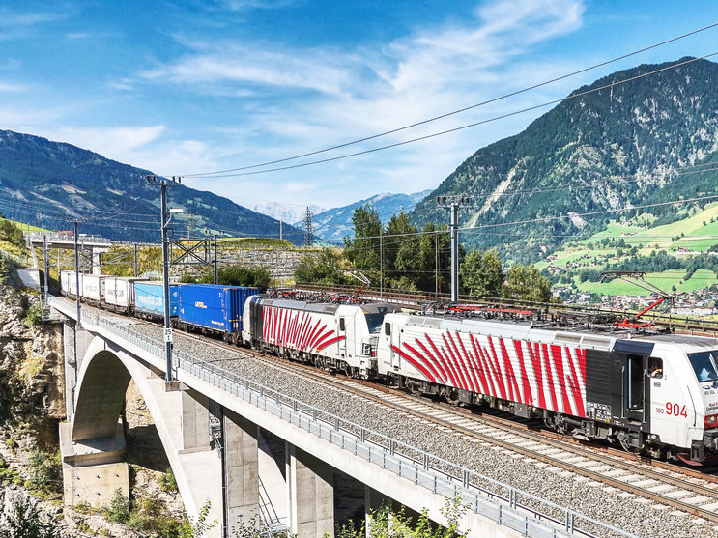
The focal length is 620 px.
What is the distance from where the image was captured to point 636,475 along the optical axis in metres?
13.8

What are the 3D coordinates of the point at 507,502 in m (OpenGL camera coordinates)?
(2.70, -4.23, -10.88)

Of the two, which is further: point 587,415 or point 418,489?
point 587,415

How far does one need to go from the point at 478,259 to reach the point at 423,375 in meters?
37.3

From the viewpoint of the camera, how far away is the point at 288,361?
32.9 meters

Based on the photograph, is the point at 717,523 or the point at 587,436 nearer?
the point at 717,523

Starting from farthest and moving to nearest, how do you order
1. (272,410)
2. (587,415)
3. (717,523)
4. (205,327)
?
(205,327) > (272,410) > (587,415) > (717,523)

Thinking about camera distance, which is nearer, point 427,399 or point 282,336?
point 427,399

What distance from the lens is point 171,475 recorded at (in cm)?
5265

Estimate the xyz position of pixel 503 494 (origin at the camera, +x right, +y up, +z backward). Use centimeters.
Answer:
(305, -473, -1264)

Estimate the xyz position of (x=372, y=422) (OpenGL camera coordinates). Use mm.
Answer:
(445, -4812, -19075)

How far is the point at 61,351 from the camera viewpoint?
5880cm

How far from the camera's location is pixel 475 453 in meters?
15.7

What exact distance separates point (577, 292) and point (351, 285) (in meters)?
29.9

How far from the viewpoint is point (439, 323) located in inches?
855

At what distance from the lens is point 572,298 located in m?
68.0

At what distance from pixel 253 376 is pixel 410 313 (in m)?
8.44

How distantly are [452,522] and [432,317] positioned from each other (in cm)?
1186

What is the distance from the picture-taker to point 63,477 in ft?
176

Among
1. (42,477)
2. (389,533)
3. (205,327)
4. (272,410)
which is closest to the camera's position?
(389,533)

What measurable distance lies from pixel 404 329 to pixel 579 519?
41.4ft

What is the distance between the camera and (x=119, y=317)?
54414mm

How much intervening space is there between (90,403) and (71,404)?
13.3ft
